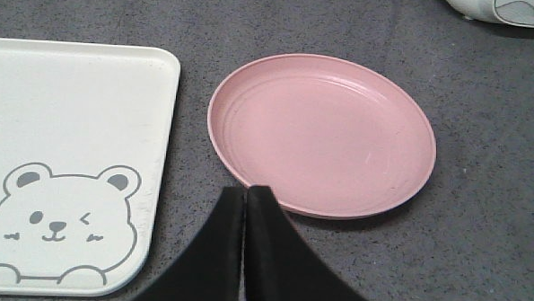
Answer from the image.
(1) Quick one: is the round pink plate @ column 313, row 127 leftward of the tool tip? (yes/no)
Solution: no
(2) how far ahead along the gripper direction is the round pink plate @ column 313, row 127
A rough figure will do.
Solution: 28 cm
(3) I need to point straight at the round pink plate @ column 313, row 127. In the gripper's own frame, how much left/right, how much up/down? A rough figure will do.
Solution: 7 cm to the right and 10 cm down
